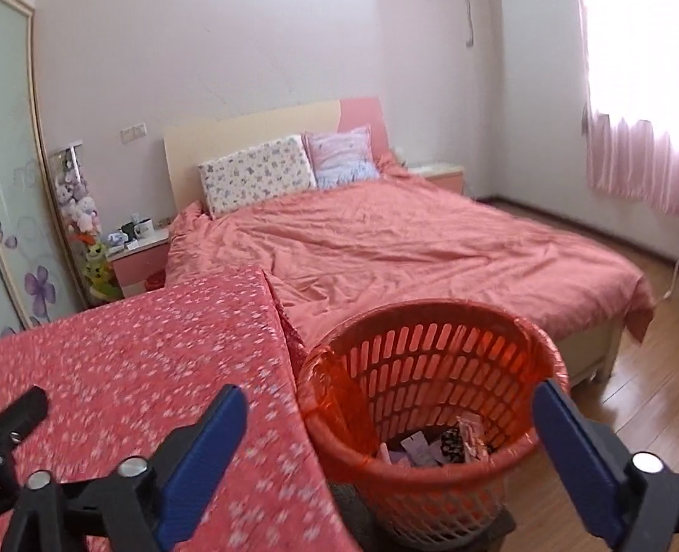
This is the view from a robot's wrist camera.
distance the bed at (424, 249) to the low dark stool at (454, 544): 0.97 meters
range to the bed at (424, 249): 1.24 meters
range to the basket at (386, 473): 0.26 meters
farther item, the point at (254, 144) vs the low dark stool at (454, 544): the point at (254, 144)
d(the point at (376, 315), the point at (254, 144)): 2.03 meters
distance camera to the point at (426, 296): 0.93 meters
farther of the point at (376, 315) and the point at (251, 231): the point at (251, 231)
